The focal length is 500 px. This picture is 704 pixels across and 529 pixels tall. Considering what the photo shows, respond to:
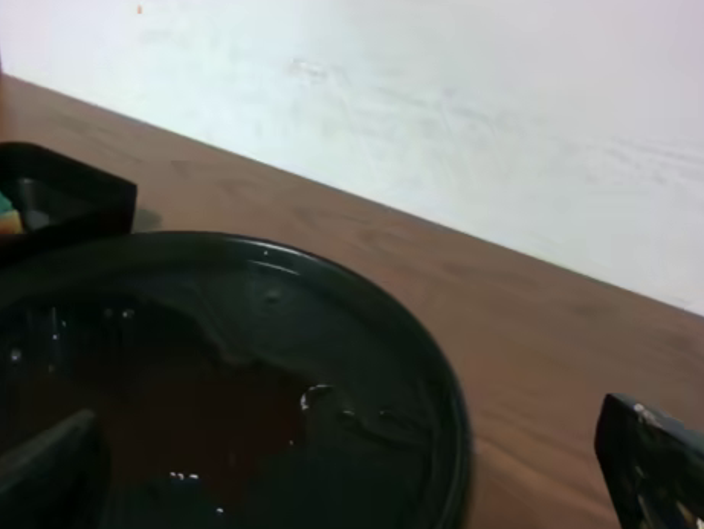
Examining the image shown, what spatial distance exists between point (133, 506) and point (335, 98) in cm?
52.1

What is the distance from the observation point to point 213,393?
32.0cm

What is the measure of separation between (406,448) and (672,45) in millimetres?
451

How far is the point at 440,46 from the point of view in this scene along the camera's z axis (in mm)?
558

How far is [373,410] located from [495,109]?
382 mm

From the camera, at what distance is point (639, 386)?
0.415m

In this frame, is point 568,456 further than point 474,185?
No

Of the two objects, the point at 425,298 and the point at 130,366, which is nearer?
the point at 130,366

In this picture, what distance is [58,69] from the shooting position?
2.725 ft

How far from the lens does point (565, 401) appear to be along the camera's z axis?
38.3 centimetres

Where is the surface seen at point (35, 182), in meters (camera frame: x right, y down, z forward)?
(-0.341, -0.088, 0.521)

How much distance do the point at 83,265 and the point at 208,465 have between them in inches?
8.77

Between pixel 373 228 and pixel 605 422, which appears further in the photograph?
pixel 373 228

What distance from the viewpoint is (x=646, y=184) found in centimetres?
52.3

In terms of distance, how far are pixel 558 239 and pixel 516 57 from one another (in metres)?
0.208

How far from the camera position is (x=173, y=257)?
44.3cm

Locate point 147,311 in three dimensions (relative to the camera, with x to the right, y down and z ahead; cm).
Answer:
(-15.9, 3.6, 37.9)

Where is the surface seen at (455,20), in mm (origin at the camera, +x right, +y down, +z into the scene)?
(113, -267, 542)

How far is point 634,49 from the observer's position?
0.485 metres

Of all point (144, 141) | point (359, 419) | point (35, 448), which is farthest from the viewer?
point (144, 141)

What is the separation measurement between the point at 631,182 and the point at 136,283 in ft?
1.642

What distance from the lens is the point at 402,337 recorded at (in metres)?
0.392

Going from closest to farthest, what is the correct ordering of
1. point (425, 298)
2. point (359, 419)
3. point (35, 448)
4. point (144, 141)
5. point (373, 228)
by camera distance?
point (35, 448) → point (359, 419) → point (425, 298) → point (373, 228) → point (144, 141)
